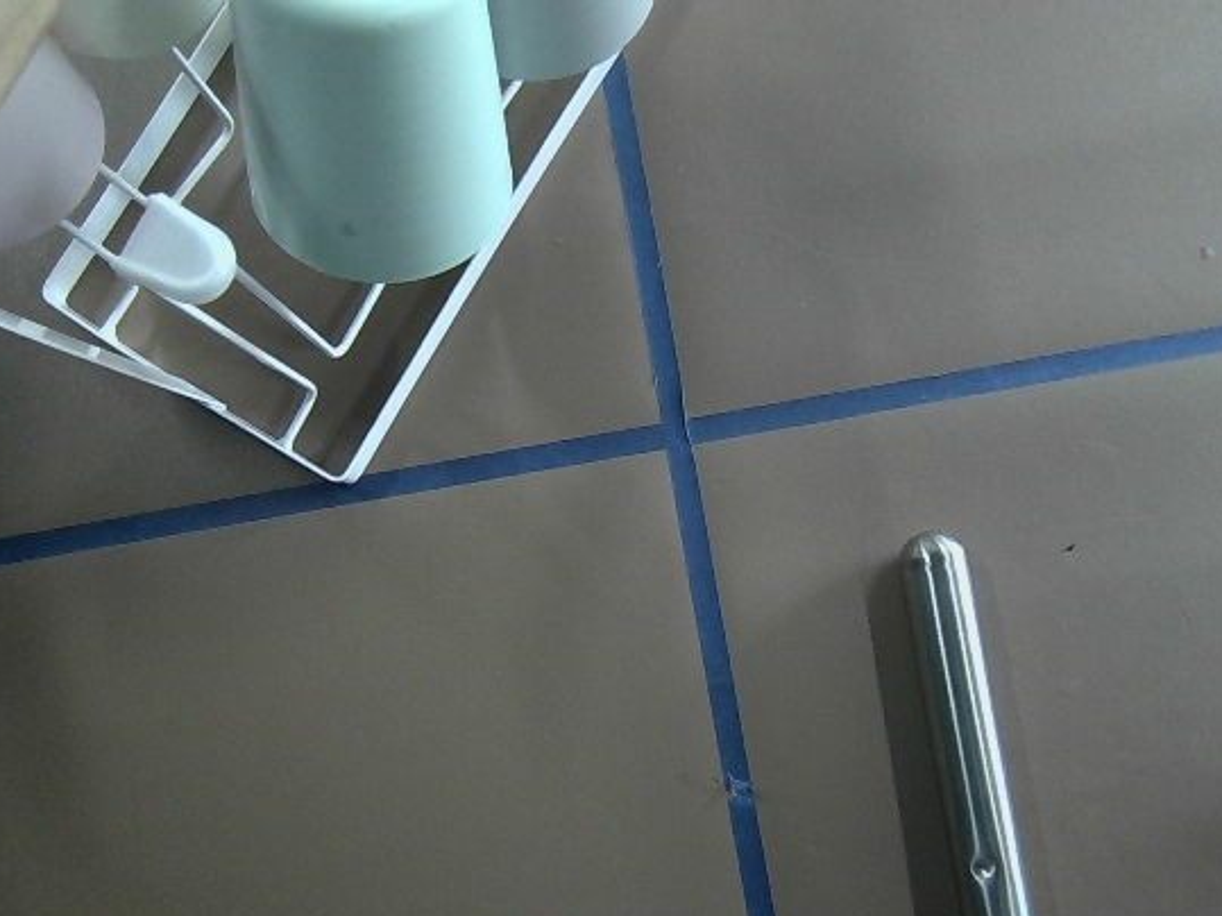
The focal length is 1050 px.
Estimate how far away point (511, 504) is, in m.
0.392
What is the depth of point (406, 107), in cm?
25.9
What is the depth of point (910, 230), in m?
0.393
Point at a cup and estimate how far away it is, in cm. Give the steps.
Position in the image: (377, 159)
Endpoints: (245, 147), (505, 122)
Apparent span = √((505 − 245)² + (147 − 122)²) = 261 px
Physical span ≈ 6.8 cm
Distance from the camera = focal length × physical span / apparent span = 1050 × 6.8 / 261 = 27.4 cm
